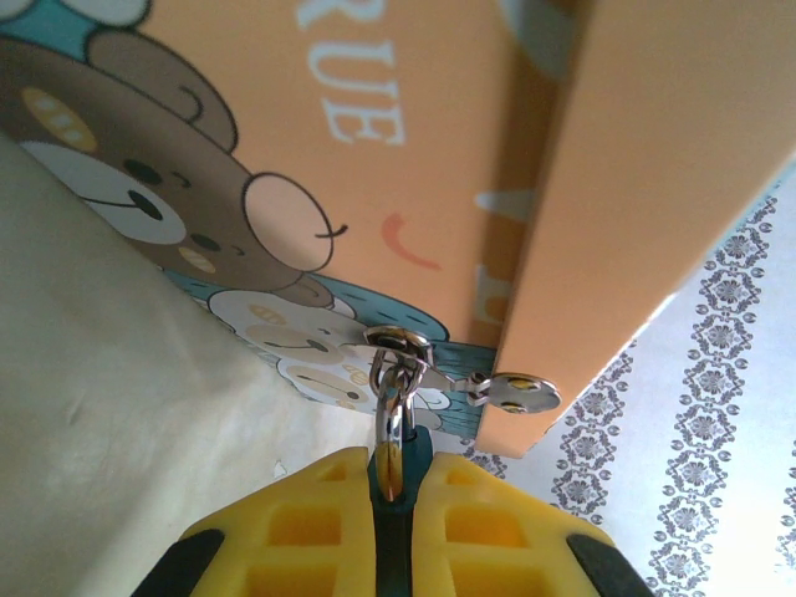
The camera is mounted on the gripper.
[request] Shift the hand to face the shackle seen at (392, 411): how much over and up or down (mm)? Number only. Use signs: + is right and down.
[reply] (0, -21)
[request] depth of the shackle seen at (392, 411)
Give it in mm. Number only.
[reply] 79
